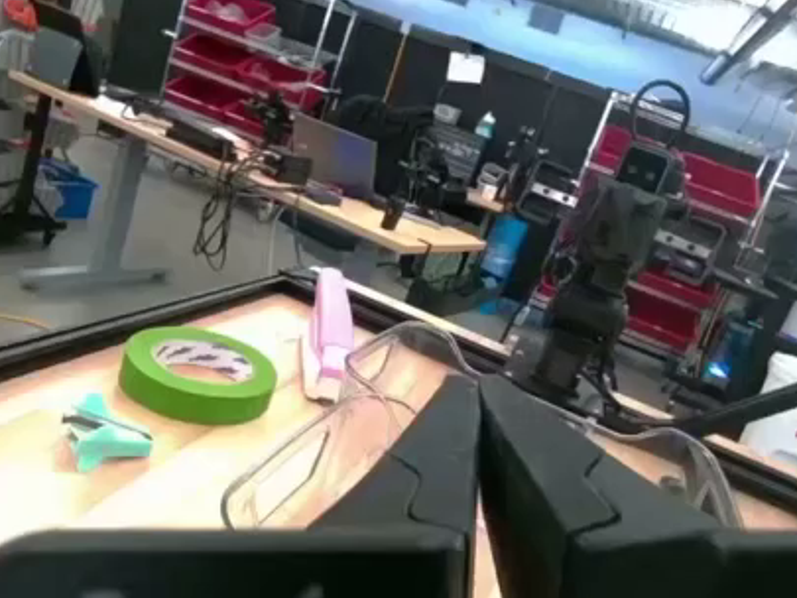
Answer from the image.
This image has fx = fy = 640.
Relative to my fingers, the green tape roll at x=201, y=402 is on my left.
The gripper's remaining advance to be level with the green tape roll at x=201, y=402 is 0.317 meters.
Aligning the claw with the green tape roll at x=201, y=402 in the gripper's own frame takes 0.174 meters left and 0.177 meters down.
